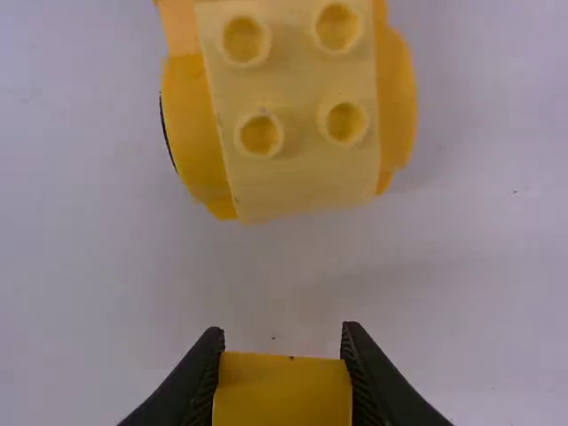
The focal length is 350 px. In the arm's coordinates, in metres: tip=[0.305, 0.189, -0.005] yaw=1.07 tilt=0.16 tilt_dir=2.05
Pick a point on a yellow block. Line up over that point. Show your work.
Yellow block: pixel (282, 392)
Going straight down, the gripper lands at: (287, 344)
Gap right in the picture ≈ -0.002 m
Gap up in the picture ≈ -0.002 m
Picture right, in the arm's axes = (cos(yaw), sin(yaw)) = (cos(1.07), sin(1.07)) = (0.480, 0.877)
Picture up, in the arm's axes = (-sin(yaw), cos(yaw)) = (-0.877, 0.480)
Move = gap right · picture right + gap up · picture up = -0.002 · (0.480, 0.877) + (-0.002) · (-0.877, 0.480) = (0.001, -0.003) m
New position = tip + move = (0.305, 0.189) + (0.001, -0.003) = (0.306, 0.186) m
Distance to move = √(0.001² + (-0.003)²) = 0.003 m
Lined up already (within 0.02 m)? 0.003 < 0.02, so yes
